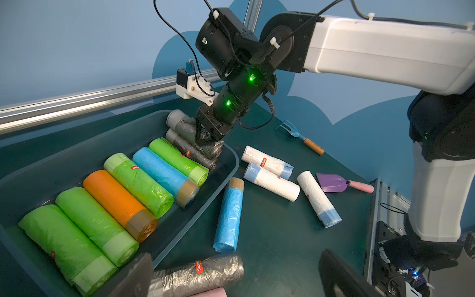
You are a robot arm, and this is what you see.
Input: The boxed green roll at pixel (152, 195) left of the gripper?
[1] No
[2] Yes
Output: 2
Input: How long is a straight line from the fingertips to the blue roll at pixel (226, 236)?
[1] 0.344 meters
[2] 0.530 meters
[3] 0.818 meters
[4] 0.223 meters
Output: 4
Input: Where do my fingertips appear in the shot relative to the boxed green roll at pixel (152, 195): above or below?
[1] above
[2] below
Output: 2
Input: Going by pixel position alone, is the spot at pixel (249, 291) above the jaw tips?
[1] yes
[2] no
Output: 2
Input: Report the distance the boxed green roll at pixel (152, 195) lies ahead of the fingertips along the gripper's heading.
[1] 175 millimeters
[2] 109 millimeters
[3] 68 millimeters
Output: 1
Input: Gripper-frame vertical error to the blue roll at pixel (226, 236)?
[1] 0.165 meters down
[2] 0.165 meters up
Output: 1
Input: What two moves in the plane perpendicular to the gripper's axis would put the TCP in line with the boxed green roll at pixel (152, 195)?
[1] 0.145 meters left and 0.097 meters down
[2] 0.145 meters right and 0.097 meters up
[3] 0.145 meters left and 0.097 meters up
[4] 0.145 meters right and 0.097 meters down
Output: 1
